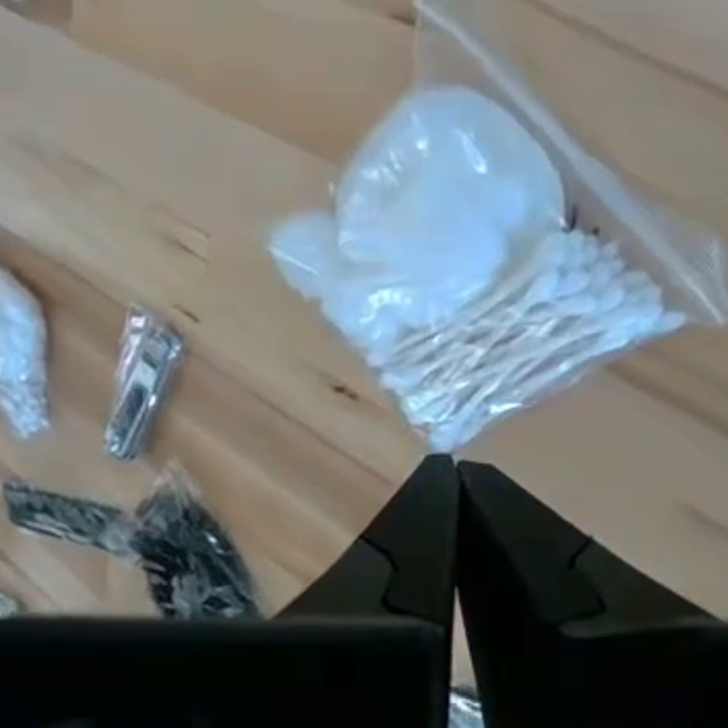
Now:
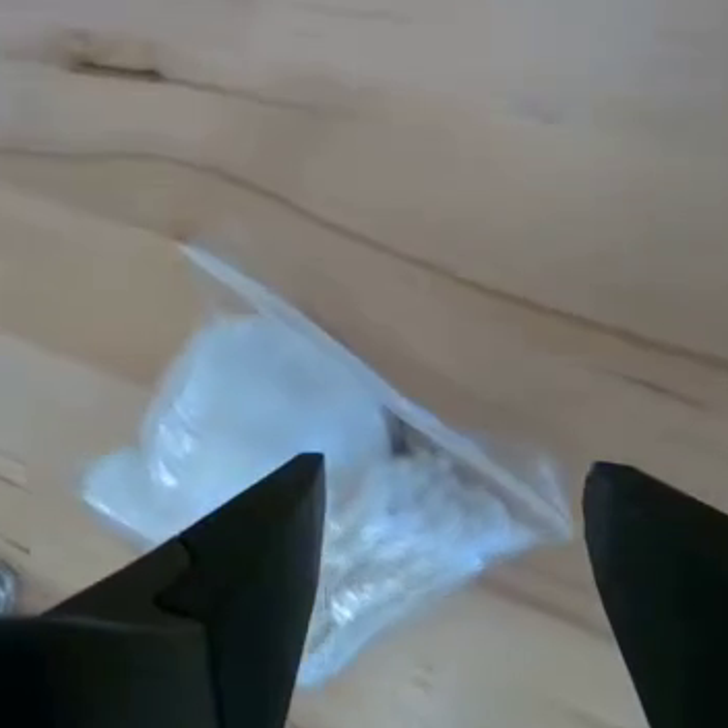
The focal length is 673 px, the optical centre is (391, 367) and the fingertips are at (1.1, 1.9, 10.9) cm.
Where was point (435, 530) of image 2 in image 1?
[599, 295]
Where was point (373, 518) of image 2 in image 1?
[541, 280]
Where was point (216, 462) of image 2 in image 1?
[393, 226]
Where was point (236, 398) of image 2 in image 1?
[430, 160]
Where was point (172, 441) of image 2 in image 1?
[360, 203]
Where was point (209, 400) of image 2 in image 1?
[407, 160]
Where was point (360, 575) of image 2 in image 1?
[505, 349]
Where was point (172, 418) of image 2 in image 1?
[363, 182]
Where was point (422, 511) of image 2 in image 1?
[590, 277]
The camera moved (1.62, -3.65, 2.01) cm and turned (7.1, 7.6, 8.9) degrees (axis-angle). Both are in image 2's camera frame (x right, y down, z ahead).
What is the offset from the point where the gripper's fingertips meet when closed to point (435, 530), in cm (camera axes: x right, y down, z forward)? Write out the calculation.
Same point in image 1: (599, 295)
Lens distortion: small
Without the rotation = (599, 295) rotated by (-7.1, -7.6, -8.9) degrees = (497, 356)
Disparity in y = 356 − 530 = -174 px
Pixels from centre = 356 − 367 = -11 px
Depth = (focal length × move down − pixels from centre × move ahead) / disparity = (673 × (-3.65) − (-11) × 2.01) / (-174) = (-2456.45 − (-22.11)) / (-174) = -2434.34 / (-174) = 14.0 cm
Right of the camera = (x − centre x) × depth / focal length = (435 − 391) × 14.0 / 673 = 0.9 cm
Down from the camera = (y − centre y) × depth / focal length = (530 − 367) × 14.0 / 673 = 3.4 cm
From the fingertips = (right, down, depth) − fingertips = (0.9, 3.4, 14.0) − (1.1, 1.9, 10.9) = (-0.2, 1.5, 3.1) cm
Between the fingers? no
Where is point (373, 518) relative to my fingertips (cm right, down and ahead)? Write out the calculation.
Same point in image 1: (541, 280)
Lens distortion: small
Without the rotation = (541, 280) rotated by (-7.1, -7.6, -8.9) degrees = (440, 350)
Disparity in y = 350 − 518 = -168 px
Pixels from centre = 350 − 367 = -17 px
Depth = (focal length × move down − pixels from centre × move ahead) / disparity = (673 × (-3.65) − (-17) × 2.01) / (-168) = (-2456.45 − (-34.17)) / (-168) = -2422.28 / (-168) = 14.4 cm
Right of the camera = (x − centre x) × depth / focal length = (373 − 391) × 14.4 / 673 = -0.4 cm
Down from the camera = (y − centre y) × depth / focal length = (518 − 367) × 14.4 / 673 = 3.2 cm
From the fingertips = (right, down, depth) − fingertips = (-0.4, 3.2, 14.4) − (1.1, 1.9, 10.9) = (-1.5, 1.3, 3.5) cm
Between the fingers? no
